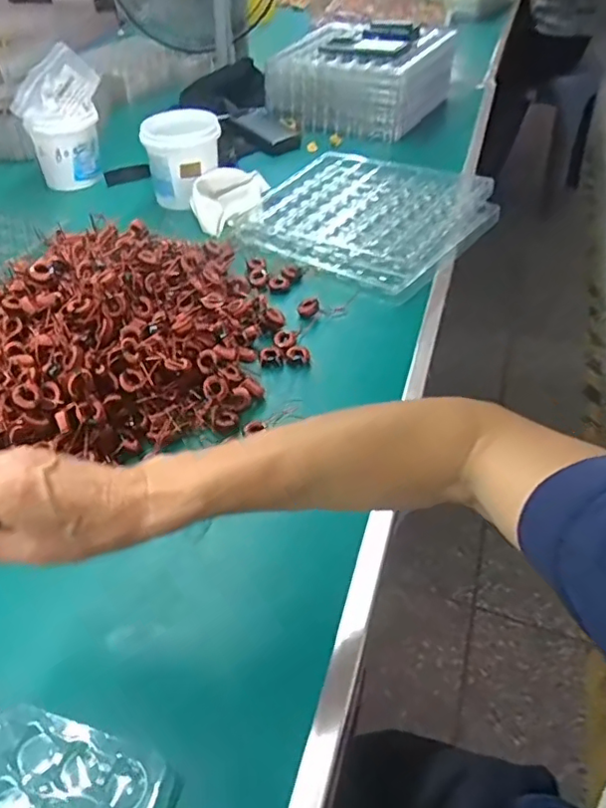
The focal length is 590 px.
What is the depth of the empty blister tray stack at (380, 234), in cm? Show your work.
Endpoints: (261, 198), (481, 236)
Real size ~ 33.9 cm
Apparent size = sqrt((481 - 261)**2 + (236 - 198)**2) = 223 px
Distance = focal length * real size / apparent size = 590 * 33.9 / 223 = 89.7 cm
